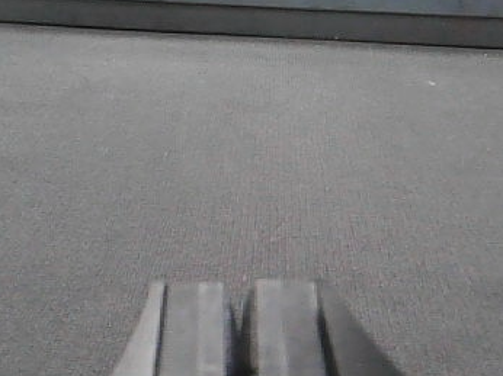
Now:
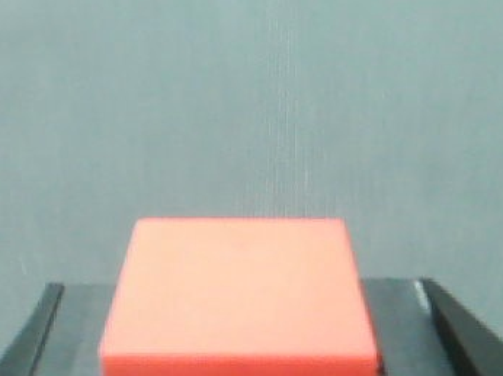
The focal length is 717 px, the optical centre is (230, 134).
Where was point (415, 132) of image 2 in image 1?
[341, 254]
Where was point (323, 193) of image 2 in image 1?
[259, 287]
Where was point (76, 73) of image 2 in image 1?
[50, 190]
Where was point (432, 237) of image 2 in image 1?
hidden
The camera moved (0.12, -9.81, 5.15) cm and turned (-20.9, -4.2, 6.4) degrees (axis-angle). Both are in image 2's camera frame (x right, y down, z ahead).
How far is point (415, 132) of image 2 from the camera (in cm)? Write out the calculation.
In image 1: (341, 254)
Lens distortion: small
Corrected for the turn = (341, 254) rotated by (20.9, 4.2, -6.4) degrees = (395, -27)
Disparity in y = -27 - 132 = -159 px
Pixels from centre = -27 - 134 = -161 px
Depth = (focal length × move down - pixels from centre × move ahead) / disparity = (717 × (-9.81) - (-161) × 5.15) / (-159) = (-7033.77 - (-829.15)) / (-159) = -6204.62 / (-159) = 39.0 cm
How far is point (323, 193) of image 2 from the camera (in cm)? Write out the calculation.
In image 1: (259, 287)
Lens distortion: small
Corrected for the turn = (259, 287) rotated by (20.9, 4.2, -6.4) degrees = (314, 16)
Disparity in y = 16 - 193 = -177 px
Pixels from centre = 16 - 134 = -118 px
Depth = (focal length × move down - pixels from centre × move ahead) / disparity = (717 × (-9.81) - (-118) × 5.15) / (-177) = (-7033.77 - (-607.7)) / (-177) = -6426.07 / (-177) = 36.3 cm
